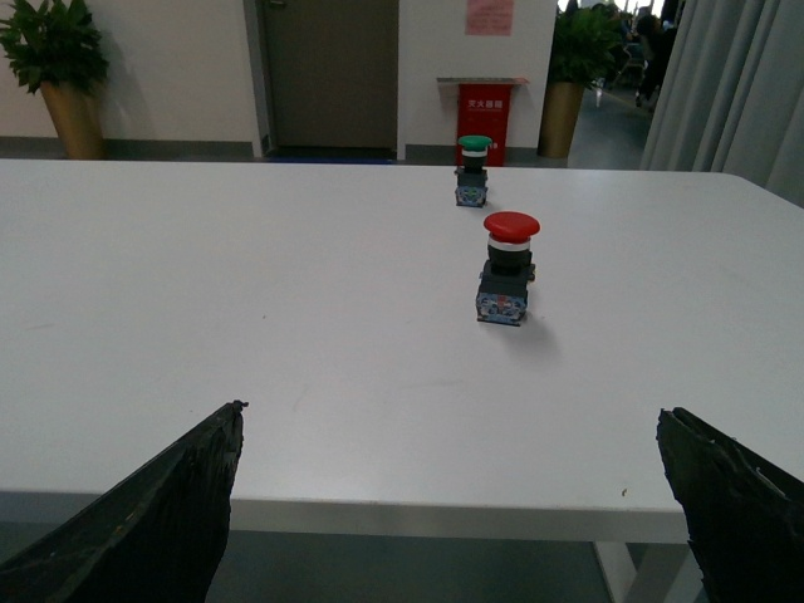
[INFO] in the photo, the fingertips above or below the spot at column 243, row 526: above
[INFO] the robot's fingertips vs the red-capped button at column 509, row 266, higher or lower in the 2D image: lower
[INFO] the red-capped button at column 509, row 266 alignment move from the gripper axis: right by 6.5 cm, down by 7.8 cm
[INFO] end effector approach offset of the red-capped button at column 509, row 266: 23.5 cm
